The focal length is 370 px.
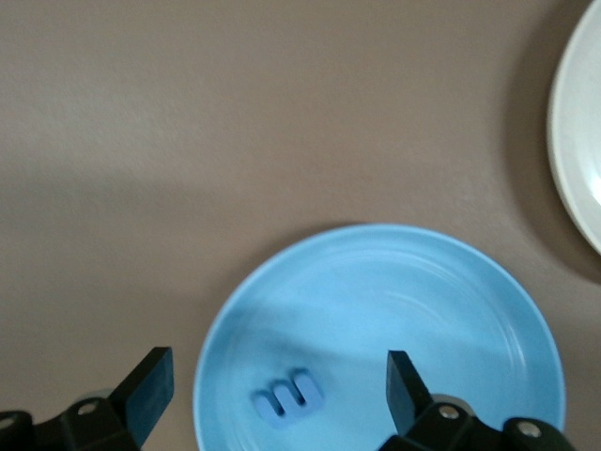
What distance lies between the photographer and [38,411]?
0.717 ft

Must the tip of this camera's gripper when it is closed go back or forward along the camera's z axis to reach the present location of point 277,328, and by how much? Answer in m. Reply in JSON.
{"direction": "forward", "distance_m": 0.043}

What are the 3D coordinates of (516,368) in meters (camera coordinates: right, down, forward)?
(0.118, 0.077, 0.200)

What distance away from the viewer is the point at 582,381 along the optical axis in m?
0.217

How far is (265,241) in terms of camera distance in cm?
21.2

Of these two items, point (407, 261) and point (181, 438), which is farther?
point (181, 438)

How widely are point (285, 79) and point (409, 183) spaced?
93mm

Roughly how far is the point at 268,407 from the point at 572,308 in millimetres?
188

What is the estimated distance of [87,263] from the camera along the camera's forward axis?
8.37 inches

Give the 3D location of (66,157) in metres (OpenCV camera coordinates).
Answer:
(-0.137, -0.042, 0.208)

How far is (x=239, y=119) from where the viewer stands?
0.679ft

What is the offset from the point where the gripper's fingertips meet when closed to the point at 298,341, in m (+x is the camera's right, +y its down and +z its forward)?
(0.007, 0.002, 0.045)

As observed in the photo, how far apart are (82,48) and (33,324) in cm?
16.4

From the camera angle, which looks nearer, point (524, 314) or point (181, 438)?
point (524, 314)

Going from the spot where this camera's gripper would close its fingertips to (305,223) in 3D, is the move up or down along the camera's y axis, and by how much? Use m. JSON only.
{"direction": "up", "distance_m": 0.066}

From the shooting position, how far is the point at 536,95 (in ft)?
0.676

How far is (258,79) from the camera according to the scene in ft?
0.674

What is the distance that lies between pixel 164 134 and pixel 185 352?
0.128 metres

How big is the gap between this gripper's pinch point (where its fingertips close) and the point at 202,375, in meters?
0.052

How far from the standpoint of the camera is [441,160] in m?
0.209

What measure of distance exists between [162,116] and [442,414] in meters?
0.197

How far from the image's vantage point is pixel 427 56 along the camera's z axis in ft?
0.671

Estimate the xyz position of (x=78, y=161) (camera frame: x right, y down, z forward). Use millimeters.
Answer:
(-130, -39, 209)

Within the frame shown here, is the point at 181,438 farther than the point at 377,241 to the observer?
Yes

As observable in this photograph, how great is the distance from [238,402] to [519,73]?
0.809 ft
